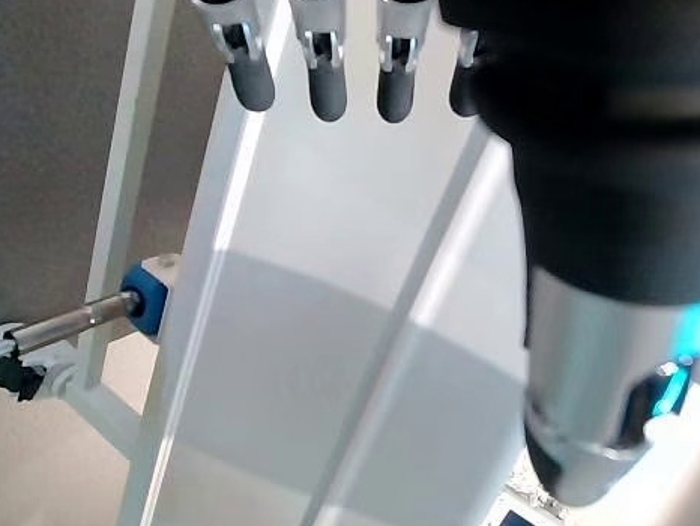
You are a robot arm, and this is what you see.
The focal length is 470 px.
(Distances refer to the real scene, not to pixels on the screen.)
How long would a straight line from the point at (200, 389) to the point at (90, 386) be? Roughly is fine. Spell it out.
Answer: five hundred fifty-seven millimetres
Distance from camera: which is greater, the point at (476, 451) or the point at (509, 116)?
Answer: the point at (476, 451)
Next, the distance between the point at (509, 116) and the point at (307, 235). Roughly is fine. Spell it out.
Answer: two hundred twenty-three millimetres
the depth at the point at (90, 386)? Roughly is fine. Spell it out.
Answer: seven hundred eighty-three millimetres
